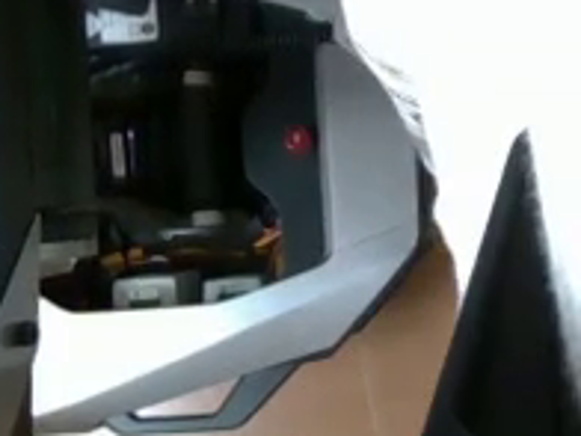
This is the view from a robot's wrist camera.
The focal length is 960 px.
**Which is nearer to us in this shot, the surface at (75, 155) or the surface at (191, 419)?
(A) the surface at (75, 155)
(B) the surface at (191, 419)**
A

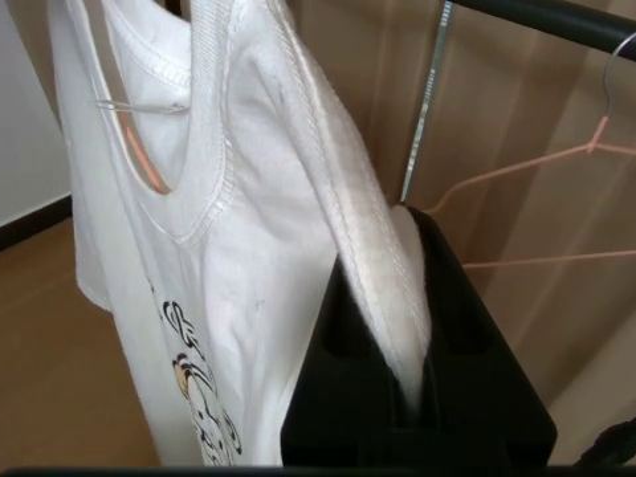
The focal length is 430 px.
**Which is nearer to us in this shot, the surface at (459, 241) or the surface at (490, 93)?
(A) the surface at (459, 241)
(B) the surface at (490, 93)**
B

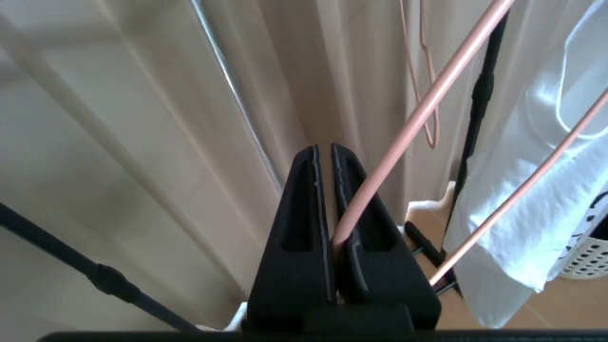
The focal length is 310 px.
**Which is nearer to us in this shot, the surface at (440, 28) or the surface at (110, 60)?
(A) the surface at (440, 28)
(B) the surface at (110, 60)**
B

